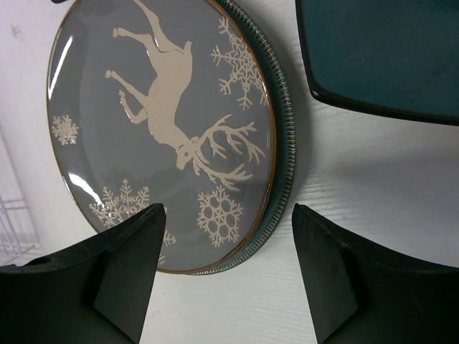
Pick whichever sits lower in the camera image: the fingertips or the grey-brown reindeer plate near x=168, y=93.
the fingertips

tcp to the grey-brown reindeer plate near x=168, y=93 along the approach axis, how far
8.6 centimetres

